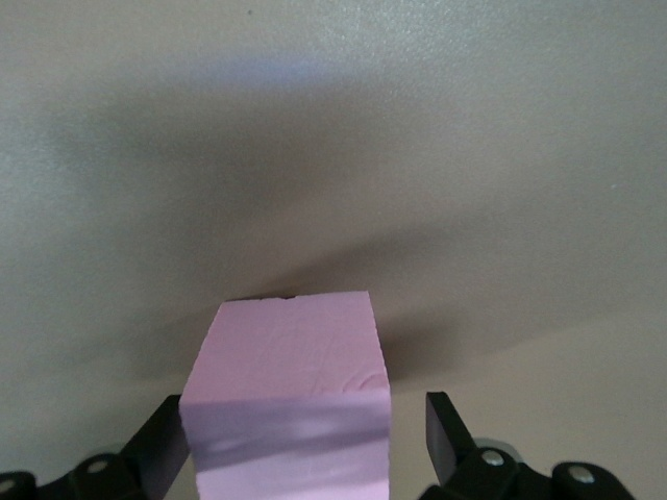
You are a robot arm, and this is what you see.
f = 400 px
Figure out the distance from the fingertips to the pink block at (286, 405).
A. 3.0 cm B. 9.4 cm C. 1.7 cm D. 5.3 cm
D.
